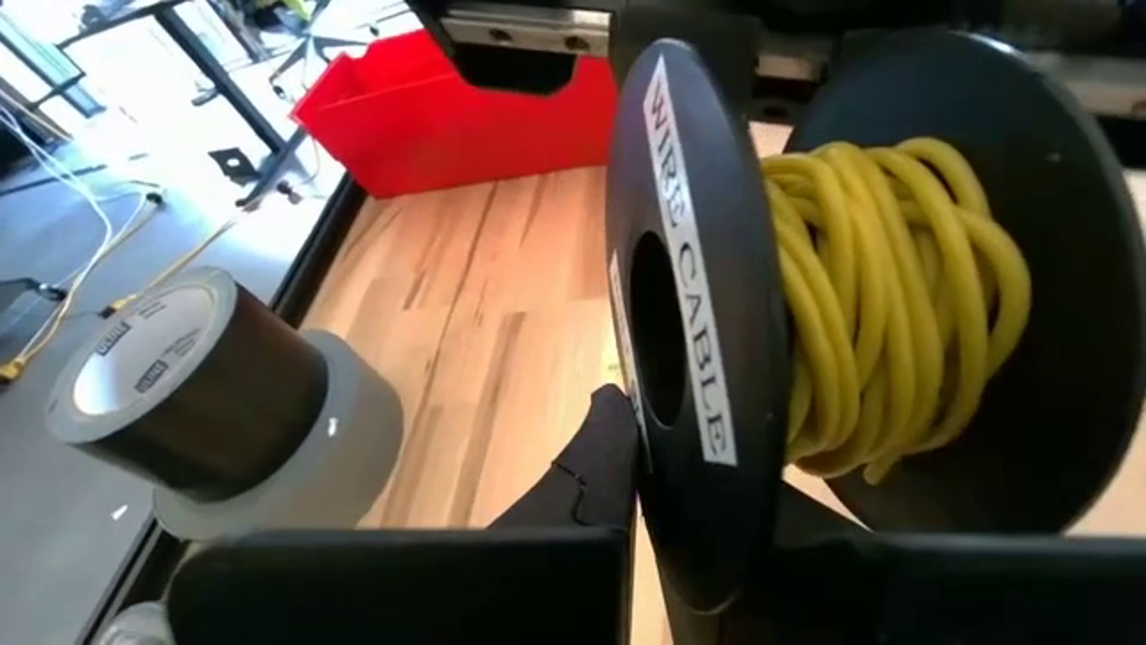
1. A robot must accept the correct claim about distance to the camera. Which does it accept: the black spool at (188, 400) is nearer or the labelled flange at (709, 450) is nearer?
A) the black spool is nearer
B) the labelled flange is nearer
B
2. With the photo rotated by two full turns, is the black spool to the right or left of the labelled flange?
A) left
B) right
A
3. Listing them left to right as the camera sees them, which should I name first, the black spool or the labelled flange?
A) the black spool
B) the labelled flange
A
